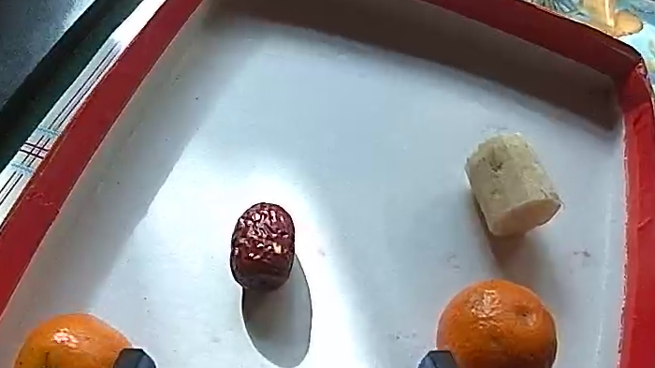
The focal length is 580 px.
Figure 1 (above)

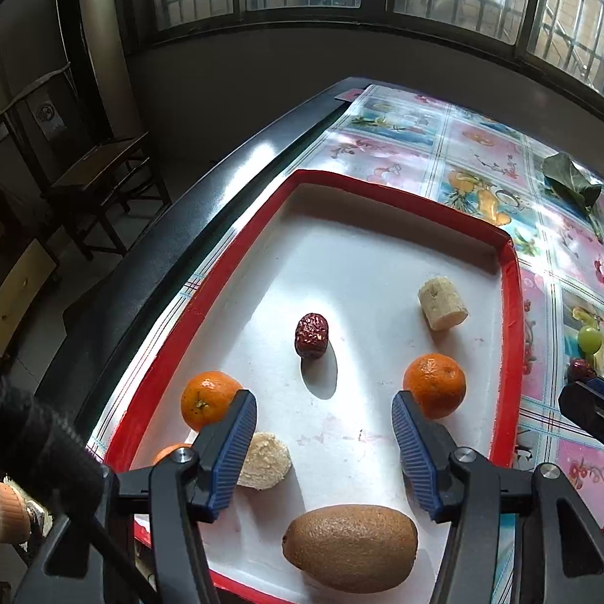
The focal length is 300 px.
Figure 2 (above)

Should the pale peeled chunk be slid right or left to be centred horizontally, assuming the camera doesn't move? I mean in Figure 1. Left.
